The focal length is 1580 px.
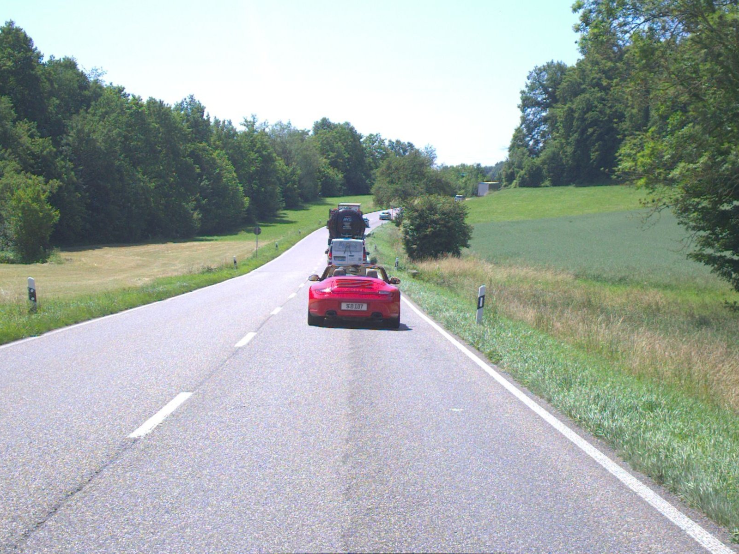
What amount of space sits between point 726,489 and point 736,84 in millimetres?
54264

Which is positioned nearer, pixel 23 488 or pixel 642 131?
pixel 23 488

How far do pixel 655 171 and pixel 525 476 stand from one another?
4980cm

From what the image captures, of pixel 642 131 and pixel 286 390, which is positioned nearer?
pixel 286 390

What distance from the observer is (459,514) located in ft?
30.5

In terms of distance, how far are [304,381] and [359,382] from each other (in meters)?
0.66

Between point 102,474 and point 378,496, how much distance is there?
2.00m

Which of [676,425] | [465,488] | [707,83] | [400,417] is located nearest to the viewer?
[465,488]

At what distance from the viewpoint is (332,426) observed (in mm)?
13974

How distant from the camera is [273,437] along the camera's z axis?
511 inches

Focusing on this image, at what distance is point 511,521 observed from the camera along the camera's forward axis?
358 inches

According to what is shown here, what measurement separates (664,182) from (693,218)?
6.98 metres

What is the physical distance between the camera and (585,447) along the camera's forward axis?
12.9m

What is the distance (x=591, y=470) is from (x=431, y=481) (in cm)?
146

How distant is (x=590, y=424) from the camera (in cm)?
1452

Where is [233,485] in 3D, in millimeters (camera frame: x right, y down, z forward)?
(-876, 1341, 10240)

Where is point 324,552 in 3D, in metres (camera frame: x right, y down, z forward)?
(-0.23, 1.40, 8.09)

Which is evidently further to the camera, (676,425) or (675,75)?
(675,75)

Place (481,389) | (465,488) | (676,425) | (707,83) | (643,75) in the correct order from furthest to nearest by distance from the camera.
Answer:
(643,75) > (707,83) > (481,389) > (676,425) > (465,488)

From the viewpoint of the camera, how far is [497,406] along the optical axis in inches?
638

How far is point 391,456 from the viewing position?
38.7 feet

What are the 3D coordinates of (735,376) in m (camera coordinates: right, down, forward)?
(5.58, 1.51, 24.10)

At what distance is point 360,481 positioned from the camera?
34.5 ft
